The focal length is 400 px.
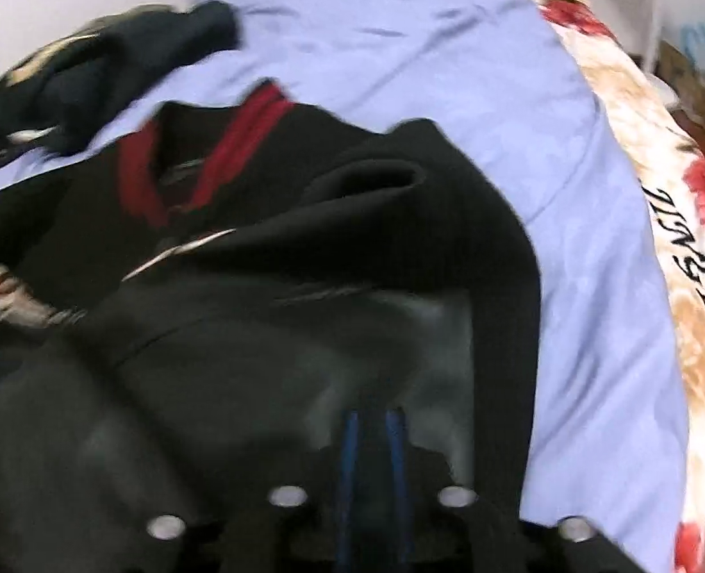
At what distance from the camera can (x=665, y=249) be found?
0.798ft

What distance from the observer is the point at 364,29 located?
1.476 feet

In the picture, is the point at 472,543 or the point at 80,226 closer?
the point at 472,543

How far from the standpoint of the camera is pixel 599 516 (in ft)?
0.38

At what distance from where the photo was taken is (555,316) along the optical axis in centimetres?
17.7

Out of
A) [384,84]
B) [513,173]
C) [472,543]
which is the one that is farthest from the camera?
[384,84]

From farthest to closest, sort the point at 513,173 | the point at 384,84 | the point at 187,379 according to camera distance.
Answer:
1. the point at 384,84
2. the point at 513,173
3. the point at 187,379

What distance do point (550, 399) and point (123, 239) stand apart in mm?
346

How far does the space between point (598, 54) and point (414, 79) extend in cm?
40.0

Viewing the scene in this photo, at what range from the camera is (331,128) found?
282 millimetres

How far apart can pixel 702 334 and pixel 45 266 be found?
0.57 m

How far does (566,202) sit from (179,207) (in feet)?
0.91

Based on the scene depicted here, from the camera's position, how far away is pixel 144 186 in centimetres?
30.0

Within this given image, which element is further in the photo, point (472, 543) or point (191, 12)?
point (191, 12)

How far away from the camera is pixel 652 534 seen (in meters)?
0.10

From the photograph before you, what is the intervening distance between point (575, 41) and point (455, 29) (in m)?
0.27

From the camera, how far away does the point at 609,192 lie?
217mm

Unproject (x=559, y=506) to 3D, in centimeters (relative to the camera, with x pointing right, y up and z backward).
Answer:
(8.2, -8.7, -12.3)

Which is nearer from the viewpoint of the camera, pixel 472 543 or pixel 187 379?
pixel 472 543

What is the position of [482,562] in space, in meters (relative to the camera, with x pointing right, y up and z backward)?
(0.022, -0.048, -0.053)

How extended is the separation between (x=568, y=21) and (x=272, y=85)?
647mm

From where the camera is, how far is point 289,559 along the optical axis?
6.1cm

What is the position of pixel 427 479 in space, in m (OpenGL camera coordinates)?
(0.018, -0.046, -0.085)
